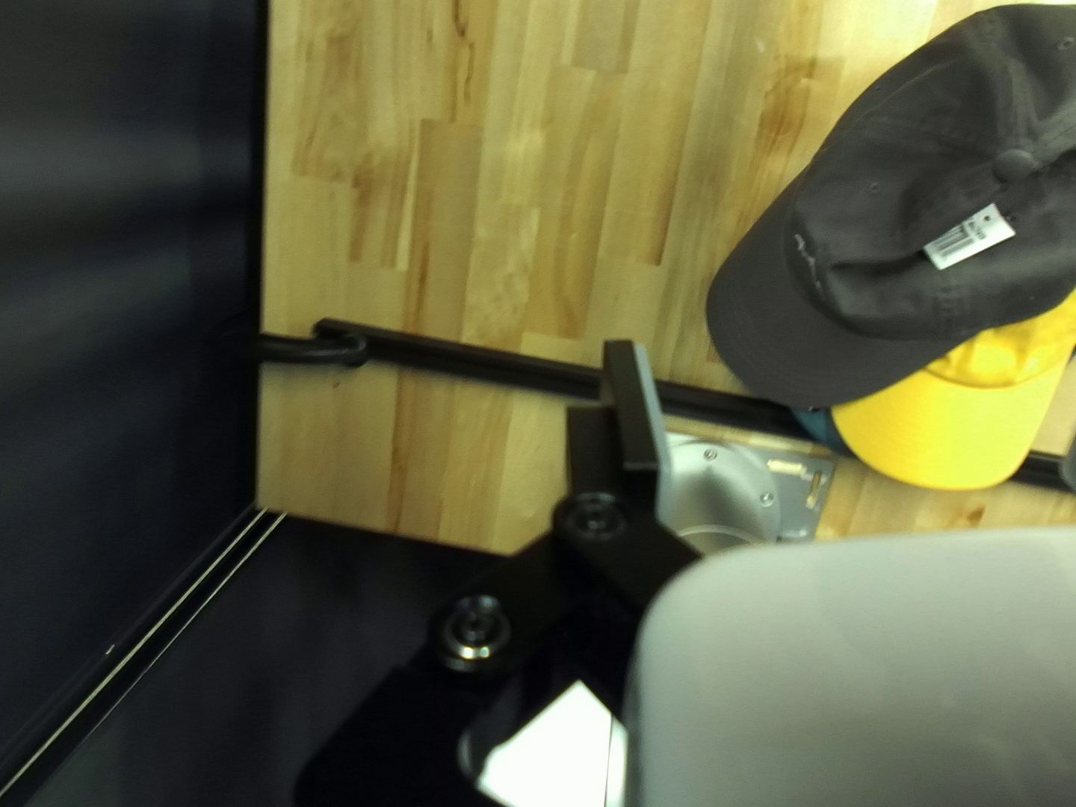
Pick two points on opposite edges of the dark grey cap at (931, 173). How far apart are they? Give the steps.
Actual size ≈ 15.6 cm
Endpoints: (861, 95), (1051, 307)
Size in pixels = √((1051 − 861)² + (307 − 95)²) = 285 px
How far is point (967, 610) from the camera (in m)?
0.070
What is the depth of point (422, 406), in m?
0.623
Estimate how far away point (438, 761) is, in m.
0.082
